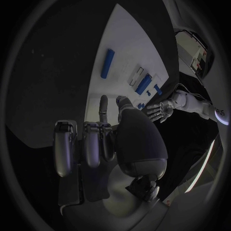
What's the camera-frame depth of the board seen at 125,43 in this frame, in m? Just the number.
0.106

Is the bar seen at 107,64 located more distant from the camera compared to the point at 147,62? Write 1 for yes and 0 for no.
0

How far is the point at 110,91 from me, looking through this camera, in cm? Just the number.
19.8

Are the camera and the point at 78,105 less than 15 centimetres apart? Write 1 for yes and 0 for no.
0

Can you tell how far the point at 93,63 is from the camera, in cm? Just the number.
12.6

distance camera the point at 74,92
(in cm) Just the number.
15.5

